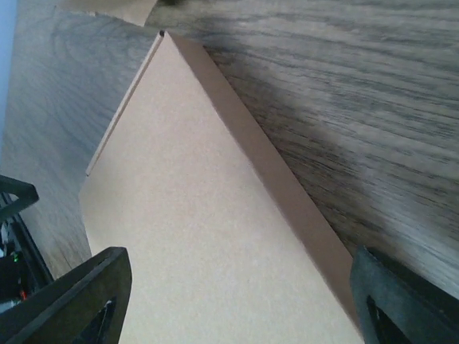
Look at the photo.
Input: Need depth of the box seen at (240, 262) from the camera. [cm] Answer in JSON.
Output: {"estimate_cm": 13.2}
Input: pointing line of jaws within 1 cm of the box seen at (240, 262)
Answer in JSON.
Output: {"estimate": false}
